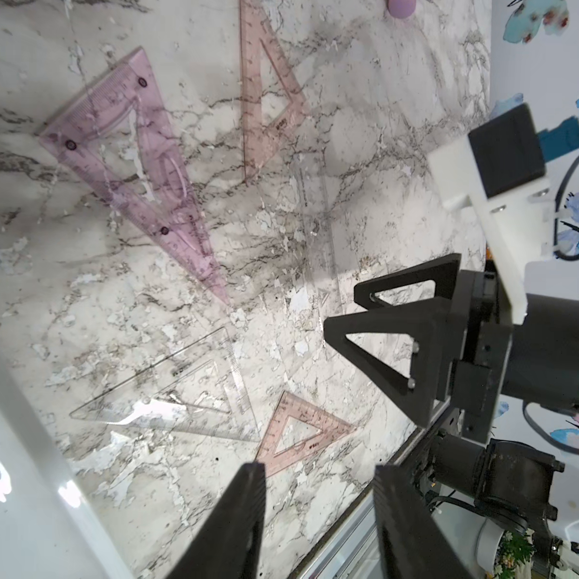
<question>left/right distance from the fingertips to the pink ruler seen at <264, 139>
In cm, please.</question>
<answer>Left 3.6 cm</answer>
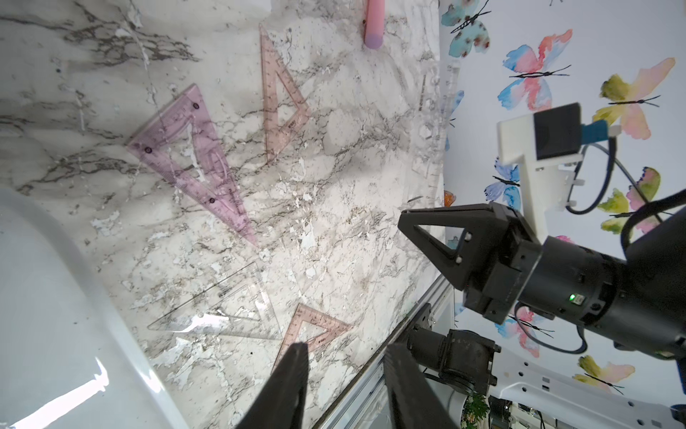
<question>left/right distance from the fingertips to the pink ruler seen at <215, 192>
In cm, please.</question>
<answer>Left 10.8 cm</answer>
